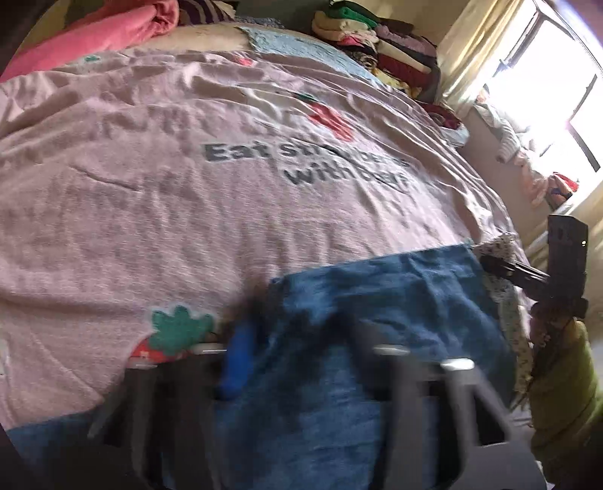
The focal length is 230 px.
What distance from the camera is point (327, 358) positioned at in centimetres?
9.7

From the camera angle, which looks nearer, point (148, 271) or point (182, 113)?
point (148, 271)

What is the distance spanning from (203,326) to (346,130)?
0.27 meters

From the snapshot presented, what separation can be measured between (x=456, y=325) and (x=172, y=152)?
246 millimetres

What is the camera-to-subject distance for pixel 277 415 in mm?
81

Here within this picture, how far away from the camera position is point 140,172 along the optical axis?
4.94 inches

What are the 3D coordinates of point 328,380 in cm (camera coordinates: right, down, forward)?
(1.3, 6.1, 9.3)

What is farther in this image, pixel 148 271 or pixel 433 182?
pixel 433 182

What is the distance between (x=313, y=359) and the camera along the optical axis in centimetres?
9.6

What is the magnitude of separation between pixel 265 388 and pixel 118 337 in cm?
7.6

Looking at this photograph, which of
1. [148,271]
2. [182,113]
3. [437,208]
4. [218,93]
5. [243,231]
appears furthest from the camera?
[437,208]

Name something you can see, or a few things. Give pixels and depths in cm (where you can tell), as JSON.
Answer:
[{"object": "pants", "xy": [377, 320]}, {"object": "bedspread", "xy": [188, 188], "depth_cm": 13.5}]

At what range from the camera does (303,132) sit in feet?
0.69

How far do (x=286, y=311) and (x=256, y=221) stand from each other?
6.5cm

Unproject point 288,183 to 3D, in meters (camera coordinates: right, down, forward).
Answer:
(-0.008, -0.048, 0.167)

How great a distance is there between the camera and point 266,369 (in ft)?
0.29

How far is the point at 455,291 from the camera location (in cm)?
15.1

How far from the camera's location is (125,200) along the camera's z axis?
11.3cm
